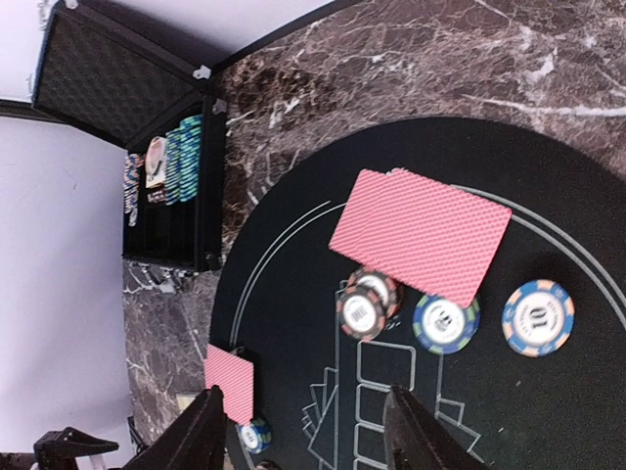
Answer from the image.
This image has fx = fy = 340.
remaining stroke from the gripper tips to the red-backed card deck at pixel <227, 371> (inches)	7.0
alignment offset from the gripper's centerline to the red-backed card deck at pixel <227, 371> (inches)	left by 3.3 and down by 7.5
